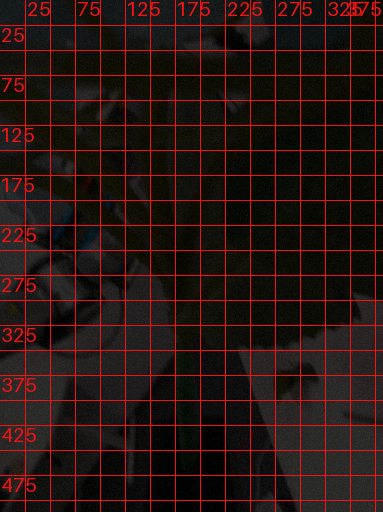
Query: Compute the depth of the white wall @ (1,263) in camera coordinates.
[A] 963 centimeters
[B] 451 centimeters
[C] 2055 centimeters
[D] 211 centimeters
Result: [D] 211 centimeters
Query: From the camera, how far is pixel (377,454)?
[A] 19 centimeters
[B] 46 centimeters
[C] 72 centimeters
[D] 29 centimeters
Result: [B] 46 centimeters
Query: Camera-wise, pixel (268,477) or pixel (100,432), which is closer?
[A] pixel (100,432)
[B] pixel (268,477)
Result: [B] pixel (268,477)
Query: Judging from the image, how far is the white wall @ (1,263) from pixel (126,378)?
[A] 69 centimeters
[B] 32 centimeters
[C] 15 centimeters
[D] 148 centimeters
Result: [D] 148 centimeters
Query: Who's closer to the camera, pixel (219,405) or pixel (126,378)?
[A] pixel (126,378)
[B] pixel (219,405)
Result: [B] pixel (219,405)
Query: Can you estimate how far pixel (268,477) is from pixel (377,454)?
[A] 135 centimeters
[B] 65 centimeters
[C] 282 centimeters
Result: [A] 135 centimeters
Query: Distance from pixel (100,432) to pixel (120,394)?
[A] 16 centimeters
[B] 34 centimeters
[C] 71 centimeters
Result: [B] 34 centimeters
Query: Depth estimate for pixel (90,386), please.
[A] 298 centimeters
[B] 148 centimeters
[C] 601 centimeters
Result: [A] 298 centimeters
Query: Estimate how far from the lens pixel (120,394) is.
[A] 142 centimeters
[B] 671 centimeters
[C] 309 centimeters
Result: [C] 309 centimeters
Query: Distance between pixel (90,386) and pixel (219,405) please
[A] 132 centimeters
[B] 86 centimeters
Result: [A] 132 centimeters
